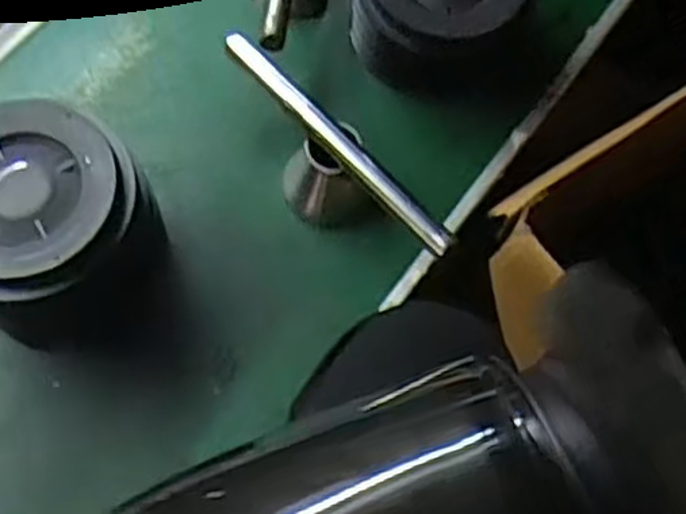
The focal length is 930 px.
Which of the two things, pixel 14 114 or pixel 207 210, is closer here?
pixel 14 114

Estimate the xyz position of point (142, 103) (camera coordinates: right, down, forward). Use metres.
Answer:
(-0.143, -0.110, 0.661)

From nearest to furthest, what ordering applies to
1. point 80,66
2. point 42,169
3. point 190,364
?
1. point 42,169
2. point 190,364
3. point 80,66

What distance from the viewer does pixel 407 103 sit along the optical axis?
662 millimetres

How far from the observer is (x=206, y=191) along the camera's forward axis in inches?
25.29

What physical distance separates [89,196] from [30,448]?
16.3 centimetres

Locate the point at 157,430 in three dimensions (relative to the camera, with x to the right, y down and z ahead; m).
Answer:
(-0.114, 0.107, 0.569)

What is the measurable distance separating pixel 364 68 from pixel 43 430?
33.4 centimetres

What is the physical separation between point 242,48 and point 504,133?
193mm

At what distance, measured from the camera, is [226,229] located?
632 millimetres

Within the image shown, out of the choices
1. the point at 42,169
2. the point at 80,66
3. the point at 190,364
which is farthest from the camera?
the point at 80,66

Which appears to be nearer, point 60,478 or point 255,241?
point 60,478

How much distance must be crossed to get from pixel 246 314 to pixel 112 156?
14.4 cm

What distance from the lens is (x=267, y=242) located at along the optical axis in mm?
629

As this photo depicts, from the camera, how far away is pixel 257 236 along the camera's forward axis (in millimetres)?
630

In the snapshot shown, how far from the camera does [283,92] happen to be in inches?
23.67

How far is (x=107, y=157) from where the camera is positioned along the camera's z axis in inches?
20.47

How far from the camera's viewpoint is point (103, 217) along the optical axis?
20.04 inches

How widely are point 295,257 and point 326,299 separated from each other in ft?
0.121

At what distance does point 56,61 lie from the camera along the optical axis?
658 mm

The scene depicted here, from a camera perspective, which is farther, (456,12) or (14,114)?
(456,12)

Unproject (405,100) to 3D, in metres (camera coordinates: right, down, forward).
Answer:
(0.045, -0.112, 0.664)

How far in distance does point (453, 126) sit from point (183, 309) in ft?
0.740
